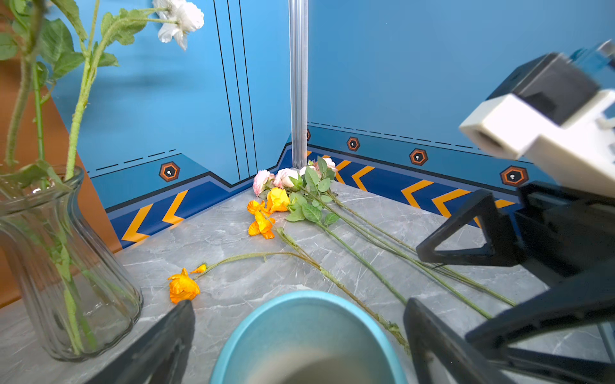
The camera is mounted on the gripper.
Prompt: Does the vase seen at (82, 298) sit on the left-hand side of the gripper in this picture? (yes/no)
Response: yes

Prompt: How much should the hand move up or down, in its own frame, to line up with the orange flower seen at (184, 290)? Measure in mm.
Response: down by 190 millimeters

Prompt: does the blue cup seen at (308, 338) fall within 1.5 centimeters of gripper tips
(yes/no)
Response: no

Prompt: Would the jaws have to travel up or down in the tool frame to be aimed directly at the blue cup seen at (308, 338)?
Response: down

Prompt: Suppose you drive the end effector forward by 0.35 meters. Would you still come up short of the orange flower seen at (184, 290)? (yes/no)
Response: no

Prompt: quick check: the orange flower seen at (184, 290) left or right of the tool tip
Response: left

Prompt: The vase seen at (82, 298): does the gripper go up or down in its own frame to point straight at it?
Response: down

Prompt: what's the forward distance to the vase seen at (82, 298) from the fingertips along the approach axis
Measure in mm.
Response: approximately 119 millimeters

